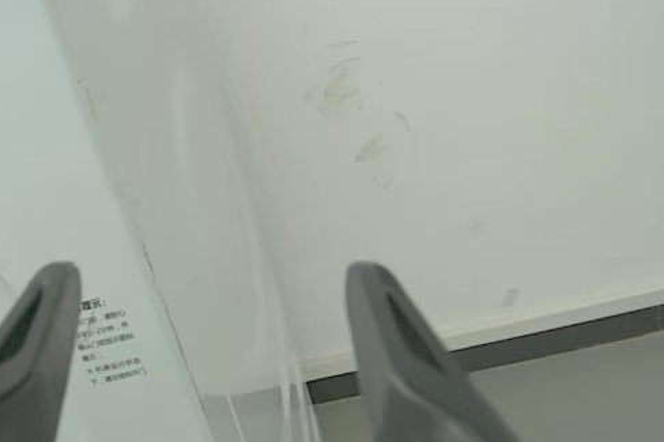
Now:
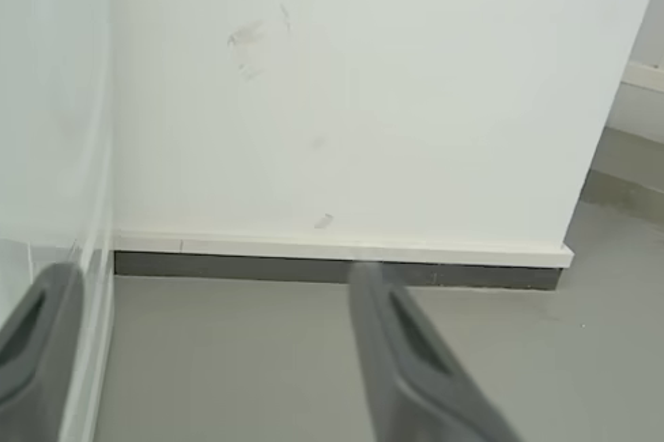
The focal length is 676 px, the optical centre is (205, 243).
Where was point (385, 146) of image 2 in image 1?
[546, 207]
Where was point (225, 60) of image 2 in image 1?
[358, 178]
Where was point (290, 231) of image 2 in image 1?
[475, 317]
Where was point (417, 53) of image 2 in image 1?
[547, 111]
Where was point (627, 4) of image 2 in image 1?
out of view
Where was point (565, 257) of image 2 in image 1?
out of view
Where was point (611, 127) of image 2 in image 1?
out of view
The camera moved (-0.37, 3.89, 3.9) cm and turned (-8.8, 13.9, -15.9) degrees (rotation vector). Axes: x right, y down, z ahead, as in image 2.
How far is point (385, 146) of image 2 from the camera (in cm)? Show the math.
In image 1: (546, 207)
Lens distortion: small
Without the rotation = (546, 207) rotated by (8.8, -13.9, 15.9) degrees = (374, 177)
Shift in y = 177 - 146 = 31 px
Pixels from centre = 177 - 243 = -66 px
Depth = (focal length * move down - pixels from centre * move ahead) / shift = (676 * 3.89 - (-66) * 3.9) / 31 = (2629.64 - (-257.4)) / 31 = 2887.04 / 31 = 93.1 cm
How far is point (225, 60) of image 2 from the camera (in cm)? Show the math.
In image 1: (358, 178)
Lens distortion: small
Without the rotation = (358, 178) rotated by (8.8, -13.9, 15.9) degrees = (221, 97)
Shift in y = 97 - 60 = 37 px
Pixels from centre = 97 - 243 = -146 px
Depth = (focal length * move down - pixels from centre * move ahead) / shift = (676 * 3.89 - (-146) * 3.9) / 37 = (2629.64 - (-569.4)) / 37 = 3199.04 / 37 = 86.5 cm
